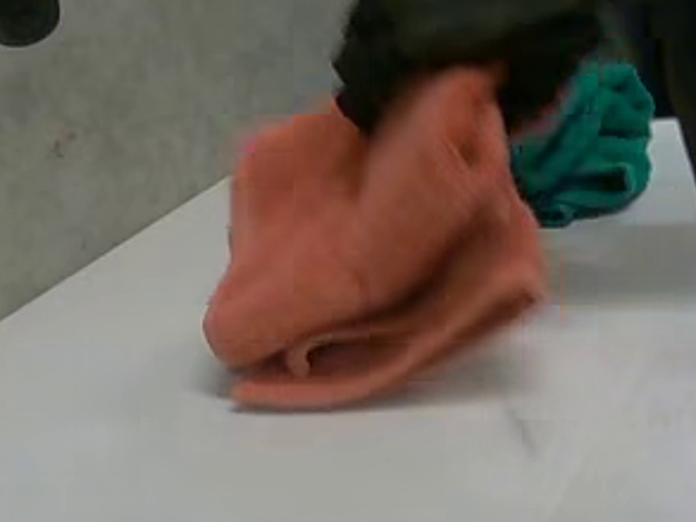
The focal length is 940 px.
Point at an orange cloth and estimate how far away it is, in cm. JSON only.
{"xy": [384, 251], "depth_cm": 45.2}
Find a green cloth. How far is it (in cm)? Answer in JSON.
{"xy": [587, 168], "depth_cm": 60.4}
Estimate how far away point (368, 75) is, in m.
0.440
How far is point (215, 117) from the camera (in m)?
0.974
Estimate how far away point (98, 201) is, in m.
0.864
